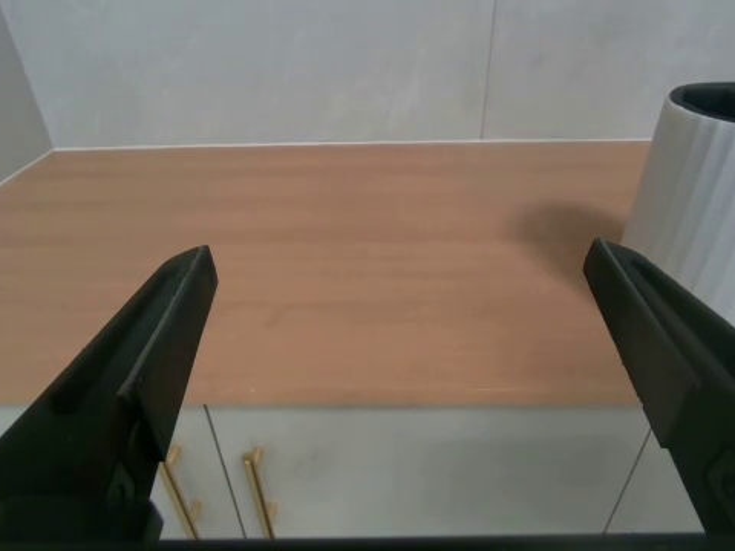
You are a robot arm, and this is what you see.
At what distance from the camera does the point at x=731, y=248 appear?
(A) 58 inches
(B) 28 inches
(C) 13 inches
(C) 13 inches
What is the true 3D distance from the point at x=354, y=46 to the point at x=48, y=299?
(A) 12 inches
(B) 38 inches
(C) 22 inches
(C) 22 inches
What's the z-distance of the point at x=72, y=147 from the camera?
(A) 66 inches
(B) 33 inches
(B) 33 inches
How far is the point at x=245, y=349 from the point at x=241, y=61?
(A) 21 inches
(B) 2 inches
(C) 10 inches
(D) 5 inches
(A) 21 inches
Along the viewing direction, how far away is the point at x=48, y=299?
(A) 12 inches
(B) 8 inches
(C) 19 inches
(D) 6 inches
(C) 19 inches
depth from camera for the point at x=354, y=46
(A) 10 inches
(B) 6 inches
(C) 30 inches
(D) 17 inches
(C) 30 inches
What's the z-distance of the point at x=290, y=86 from the camera?
(A) 19 inches
(B) 51 inches
(C) 31 inches
(D) 12 inches
(C) 31 inches
